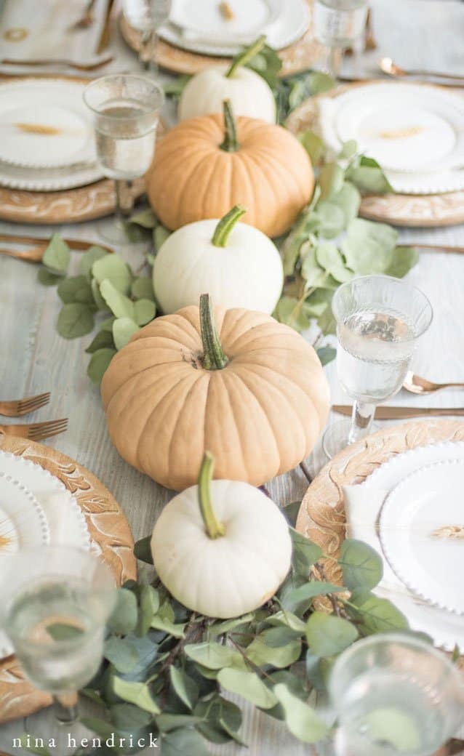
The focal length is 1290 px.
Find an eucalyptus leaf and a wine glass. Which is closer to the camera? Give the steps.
Eucalyptus leaf: pixel (300, 717), depth ~ 96.8 cm
Wine glass: pixel (374, 347), depth ~ 116.6 cm
Compare the depths: 96.8 < 116.6
Answer: eucalyptus leaf
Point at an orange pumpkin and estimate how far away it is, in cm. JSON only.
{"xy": [215, 397], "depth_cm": 115.4}
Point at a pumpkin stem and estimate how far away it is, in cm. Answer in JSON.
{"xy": [206, 498], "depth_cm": 101.8}
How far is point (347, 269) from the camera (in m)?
1.468
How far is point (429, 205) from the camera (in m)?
1.581
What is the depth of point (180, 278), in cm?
133.7
